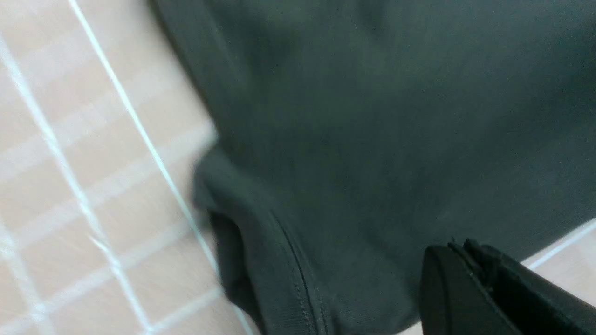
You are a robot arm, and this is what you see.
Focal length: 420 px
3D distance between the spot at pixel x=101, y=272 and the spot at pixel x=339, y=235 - 5 in.
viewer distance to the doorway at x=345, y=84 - Not in this picture.
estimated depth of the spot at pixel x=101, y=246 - 9 in.
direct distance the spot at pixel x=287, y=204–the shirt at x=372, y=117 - 3 in.
